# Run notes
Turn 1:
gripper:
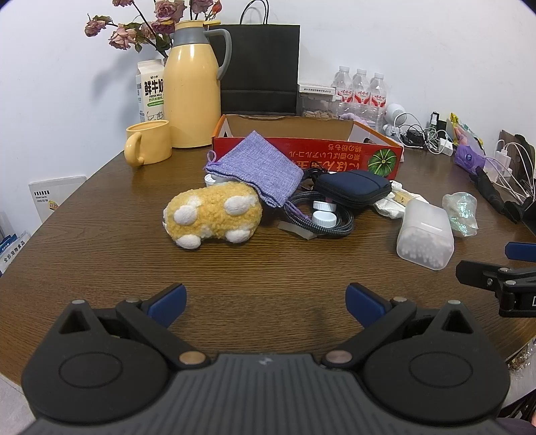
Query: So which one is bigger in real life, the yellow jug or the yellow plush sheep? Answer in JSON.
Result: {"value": "yellow jug"}
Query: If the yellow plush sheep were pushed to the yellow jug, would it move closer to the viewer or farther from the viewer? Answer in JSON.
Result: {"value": "farther"}
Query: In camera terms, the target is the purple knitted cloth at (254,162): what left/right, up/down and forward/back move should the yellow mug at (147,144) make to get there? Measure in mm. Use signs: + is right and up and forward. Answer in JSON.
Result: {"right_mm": 218, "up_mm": -78, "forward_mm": -123}
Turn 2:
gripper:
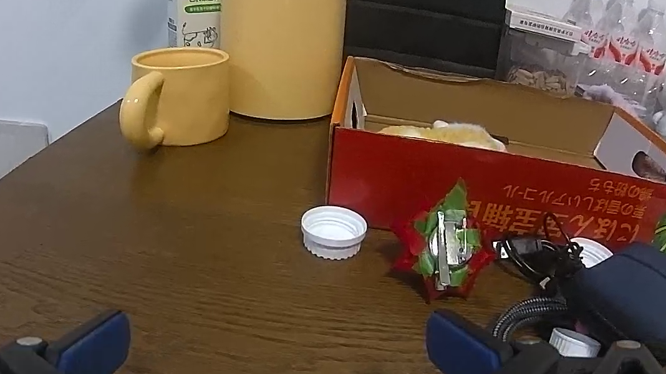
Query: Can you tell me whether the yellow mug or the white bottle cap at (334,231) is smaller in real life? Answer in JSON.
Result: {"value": "white bottle cap"}
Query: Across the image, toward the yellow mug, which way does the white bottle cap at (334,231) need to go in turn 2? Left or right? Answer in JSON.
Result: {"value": "left"}
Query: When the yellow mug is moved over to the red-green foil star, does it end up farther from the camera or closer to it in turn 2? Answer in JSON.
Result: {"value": "closer"}
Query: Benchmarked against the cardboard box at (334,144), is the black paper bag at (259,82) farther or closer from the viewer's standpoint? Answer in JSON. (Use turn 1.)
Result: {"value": "farther"}
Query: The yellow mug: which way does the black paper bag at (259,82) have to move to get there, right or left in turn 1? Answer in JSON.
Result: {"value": "left"}
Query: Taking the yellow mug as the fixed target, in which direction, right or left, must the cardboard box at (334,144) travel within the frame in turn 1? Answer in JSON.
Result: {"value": "left"}
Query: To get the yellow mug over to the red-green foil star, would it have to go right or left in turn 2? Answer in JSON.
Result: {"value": "right"}
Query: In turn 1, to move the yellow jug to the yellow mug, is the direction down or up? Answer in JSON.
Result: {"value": "down"}
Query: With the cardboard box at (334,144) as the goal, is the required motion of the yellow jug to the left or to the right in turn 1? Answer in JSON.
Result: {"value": "right"}
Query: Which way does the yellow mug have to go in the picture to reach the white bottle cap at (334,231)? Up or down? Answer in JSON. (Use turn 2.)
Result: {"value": "down"}
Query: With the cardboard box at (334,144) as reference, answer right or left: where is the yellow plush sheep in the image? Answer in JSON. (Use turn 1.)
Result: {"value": "left"}
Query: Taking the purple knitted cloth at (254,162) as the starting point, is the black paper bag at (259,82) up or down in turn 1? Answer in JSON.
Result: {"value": "up"}
